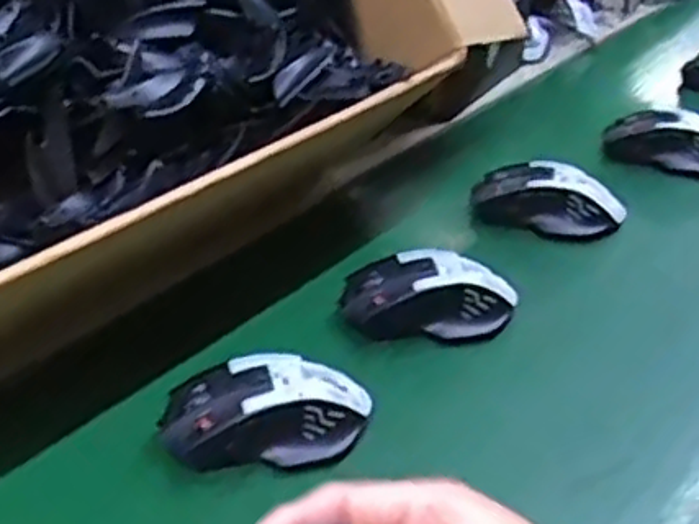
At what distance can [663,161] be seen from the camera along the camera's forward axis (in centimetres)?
84.0

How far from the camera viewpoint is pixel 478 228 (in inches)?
30.38

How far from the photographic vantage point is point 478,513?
1.177 ft

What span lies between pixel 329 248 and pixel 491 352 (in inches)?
8.29

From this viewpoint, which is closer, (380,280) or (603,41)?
(380,280)

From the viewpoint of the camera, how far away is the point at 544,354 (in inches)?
31.04

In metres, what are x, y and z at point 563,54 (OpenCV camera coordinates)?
(0.249, -0.240, 1.112)

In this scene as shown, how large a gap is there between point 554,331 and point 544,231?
8.6cm

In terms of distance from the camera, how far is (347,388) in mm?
555

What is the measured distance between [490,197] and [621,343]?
0.510ft

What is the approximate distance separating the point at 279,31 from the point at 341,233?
265 mm

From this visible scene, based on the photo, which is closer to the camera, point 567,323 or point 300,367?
point 300,367

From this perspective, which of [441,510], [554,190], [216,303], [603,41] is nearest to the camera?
[441,510]

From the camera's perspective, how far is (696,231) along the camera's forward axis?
0.790 m

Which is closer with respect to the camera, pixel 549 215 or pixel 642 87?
pixel 549 215

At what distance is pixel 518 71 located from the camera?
105.3 cm

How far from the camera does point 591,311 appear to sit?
30.10 inches

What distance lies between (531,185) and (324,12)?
0.213 metres

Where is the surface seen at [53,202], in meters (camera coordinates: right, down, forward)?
(-0.200, -0.040, 0.641)

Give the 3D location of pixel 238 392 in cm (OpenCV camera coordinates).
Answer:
(-6.2, 7.3, 53.4)

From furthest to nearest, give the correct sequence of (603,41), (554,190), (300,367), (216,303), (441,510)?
(603,41) > (216,303) > (554,190) > (300,367) > (441,510)

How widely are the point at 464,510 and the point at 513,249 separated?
0.432 metres

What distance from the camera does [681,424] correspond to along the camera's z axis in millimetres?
756
